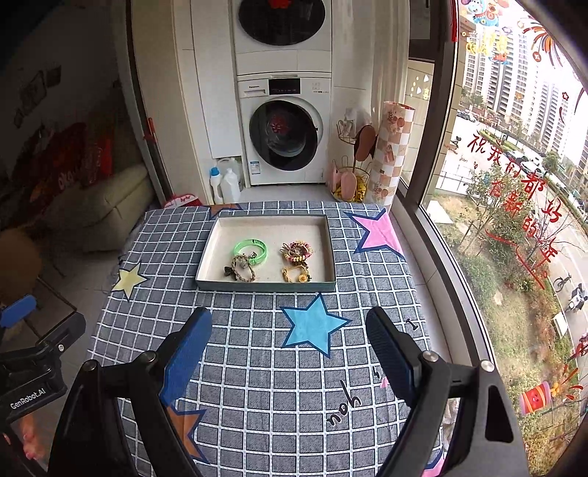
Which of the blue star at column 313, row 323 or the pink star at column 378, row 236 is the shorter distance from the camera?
The blue star.
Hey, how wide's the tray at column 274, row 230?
31 centimetres.
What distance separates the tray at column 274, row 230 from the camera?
58 centimetres.
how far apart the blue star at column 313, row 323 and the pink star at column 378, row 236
30 centimetres.
